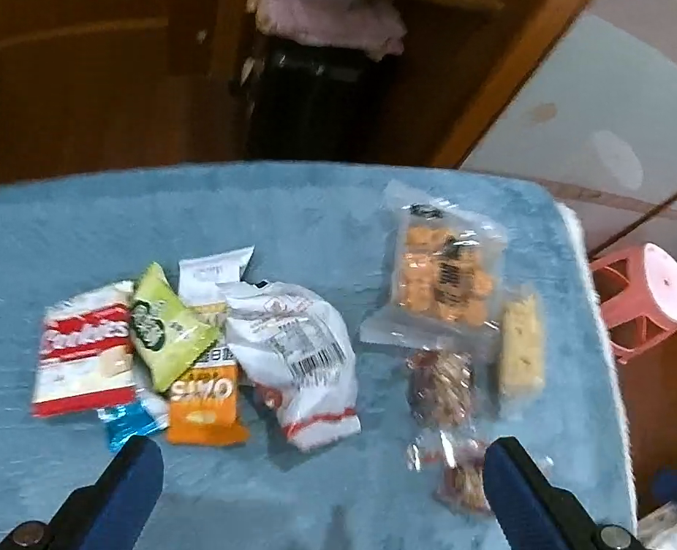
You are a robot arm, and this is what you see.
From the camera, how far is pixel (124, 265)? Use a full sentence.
The camera is separated from pixel (124, 265) by 28.4 centimeters.

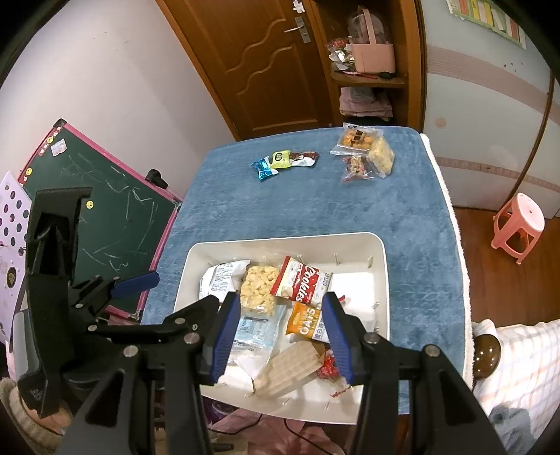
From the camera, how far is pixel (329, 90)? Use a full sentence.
The camera is separated from pixel (329, 90) by 112.7 centimeters.

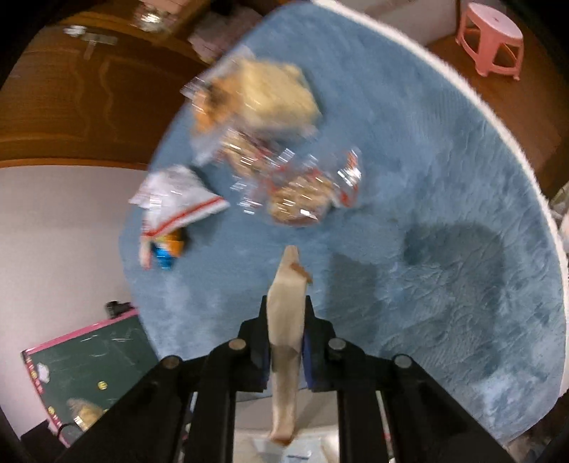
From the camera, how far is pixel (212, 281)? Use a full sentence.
The camera is separated from pixel (212, 281) by 25.9 centimeters.

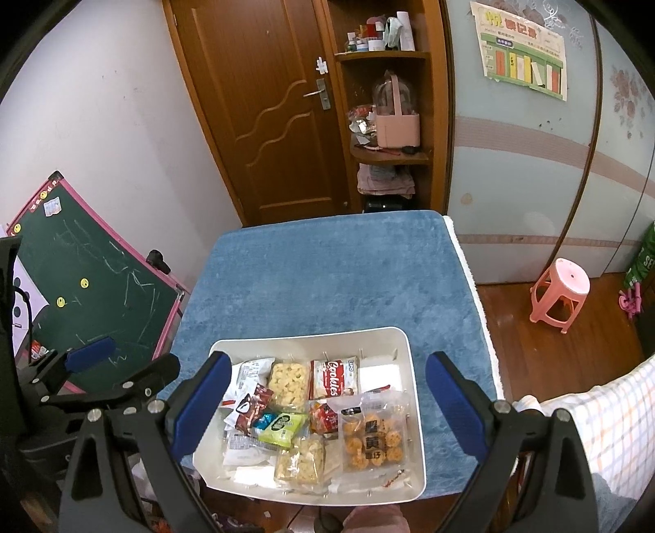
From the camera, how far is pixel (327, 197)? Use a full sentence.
The camera is separated from pixel (327, 197) by 163.9 centimeters.

